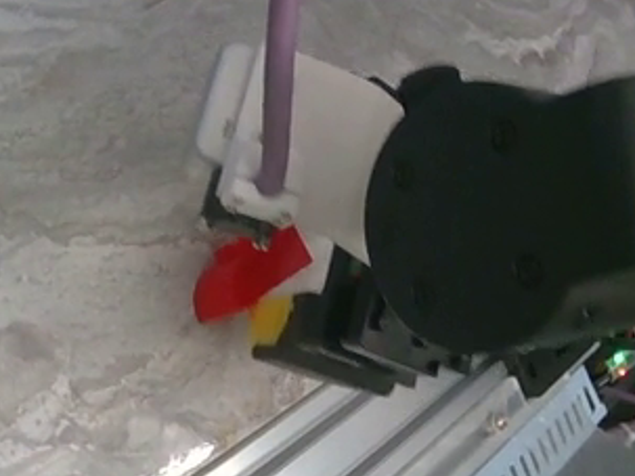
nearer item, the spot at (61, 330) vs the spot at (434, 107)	spot at (434, 107)
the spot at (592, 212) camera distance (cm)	14.9
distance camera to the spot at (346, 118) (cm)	23.8
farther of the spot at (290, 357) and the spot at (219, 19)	spot at (219, 19)
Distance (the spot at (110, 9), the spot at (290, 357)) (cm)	17.6
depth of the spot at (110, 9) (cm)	36.3
